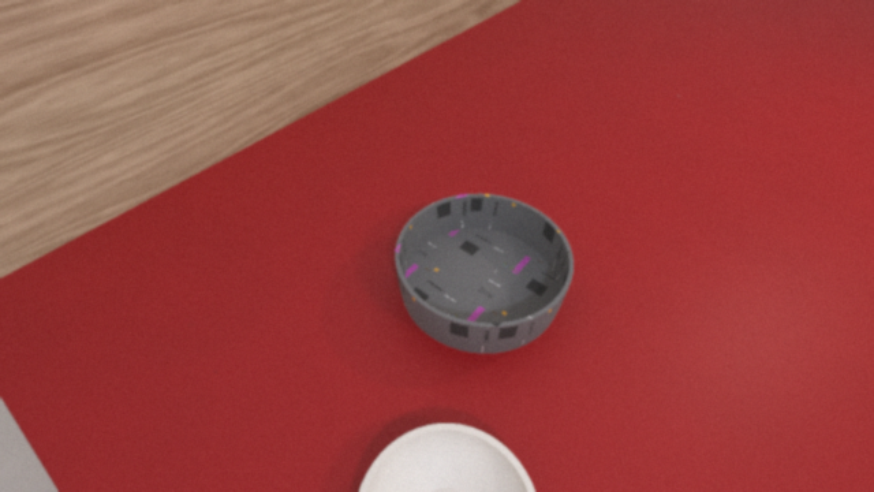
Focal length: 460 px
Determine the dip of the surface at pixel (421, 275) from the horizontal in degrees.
About 0°.

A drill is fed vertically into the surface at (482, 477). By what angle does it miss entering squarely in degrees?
About 30°.

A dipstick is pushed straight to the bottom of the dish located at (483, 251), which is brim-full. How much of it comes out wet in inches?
About 1.4 in.

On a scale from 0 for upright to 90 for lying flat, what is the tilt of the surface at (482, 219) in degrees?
About 5°.

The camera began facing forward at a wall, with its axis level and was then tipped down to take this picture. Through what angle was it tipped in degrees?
About 47°.

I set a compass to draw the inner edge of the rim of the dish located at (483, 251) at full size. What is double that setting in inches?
About 4.9 in.

